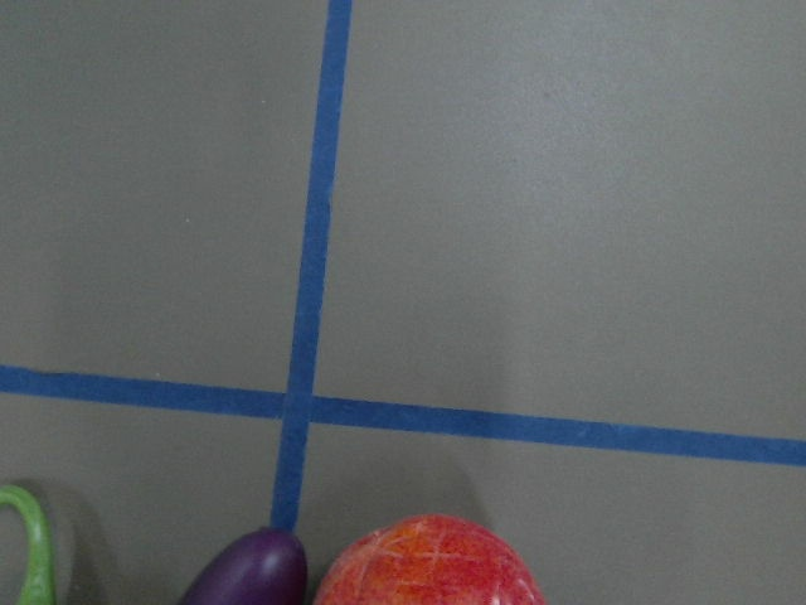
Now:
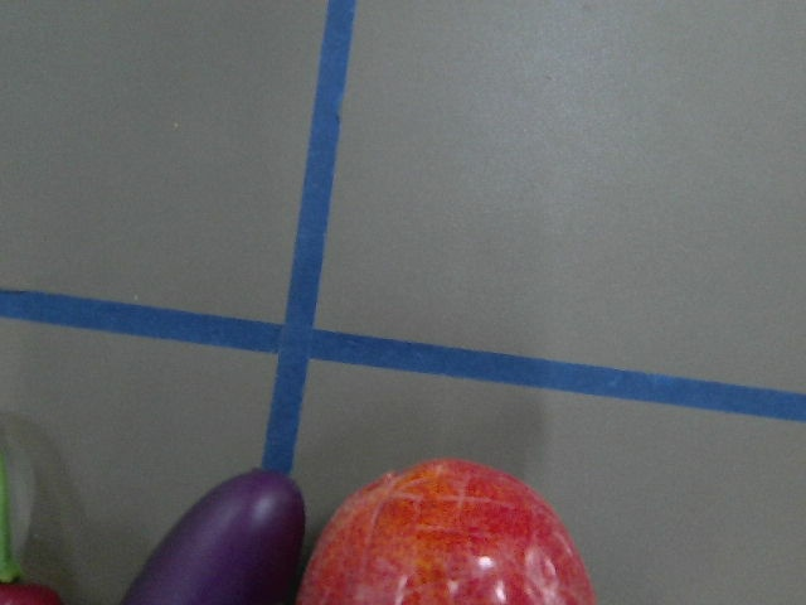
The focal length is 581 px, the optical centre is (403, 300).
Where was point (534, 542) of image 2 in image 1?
[497, 592]
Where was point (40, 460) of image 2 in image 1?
[79, 521]
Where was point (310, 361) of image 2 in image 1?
[310, 424]
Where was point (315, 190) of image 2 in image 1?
[310, 272]
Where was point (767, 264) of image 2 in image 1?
[719, 319]
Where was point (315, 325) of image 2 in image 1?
[314, 393]
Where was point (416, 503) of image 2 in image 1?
[397, 560]
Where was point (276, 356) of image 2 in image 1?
[280, 421]
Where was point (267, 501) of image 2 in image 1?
[273, 557]
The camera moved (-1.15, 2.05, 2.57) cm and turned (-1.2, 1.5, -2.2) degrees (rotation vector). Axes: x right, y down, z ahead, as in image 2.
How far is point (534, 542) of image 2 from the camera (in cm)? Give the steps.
Match in image 1: (497, 592)
Lens distortion: small
Corrected for the turn = (497, 592) rotated by (1.2, -1.5, 2.2) degrees = (470, 579)
Parallax in x = 470 - 534 = -64 px
Pixels from centre = 470 - 403 = 67 px
Depth = (focal length × move right - pixels from centre × move ahead) / parallax = (581 × (-1.15) - 67 × 2.57) / (-64) = (-668.15 - 172.19) / (-64) = -840.34 / (-64) = 13.1 cm
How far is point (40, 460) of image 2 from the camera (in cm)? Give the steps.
Match in image 1: (79, 521)
Lens distortion: small
Corrected for the turn = (79, 521) rotated by (1.2, -1.5, 2.2) degrees = (53, 497)
Parallax in y = 497 - 460 = 37 px
Pixels from centre = 497 - 300 = 197 px
Depth = (focal length × move down - pixels from centre × move ahead) / parallax = (581 × 2.05 - 197 × 2.57) / 37 = (1191.05 - 506.29) / 37 = 684.76 / 37 = 18.5 cm
